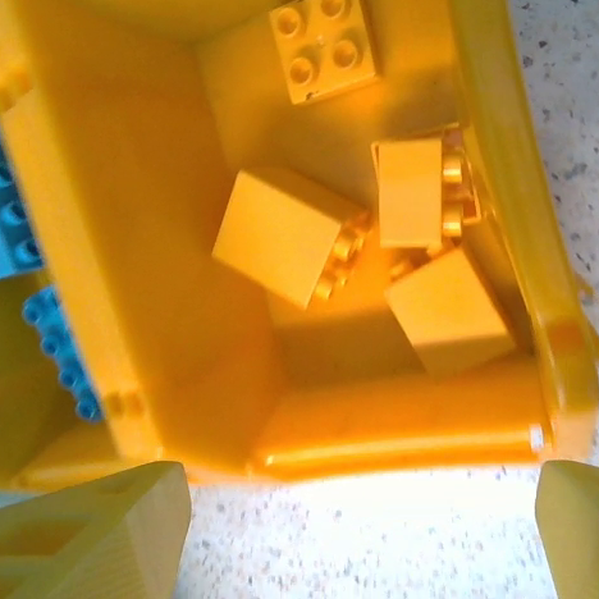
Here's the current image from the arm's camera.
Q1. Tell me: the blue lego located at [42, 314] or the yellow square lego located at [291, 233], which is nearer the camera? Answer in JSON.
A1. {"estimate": "yellow square lego"}

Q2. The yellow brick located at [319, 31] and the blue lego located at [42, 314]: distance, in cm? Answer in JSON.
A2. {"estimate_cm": 16.6}

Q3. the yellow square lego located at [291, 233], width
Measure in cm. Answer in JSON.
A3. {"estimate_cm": 4.6}

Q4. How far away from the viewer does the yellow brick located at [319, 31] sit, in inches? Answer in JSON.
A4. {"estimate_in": 6.5}

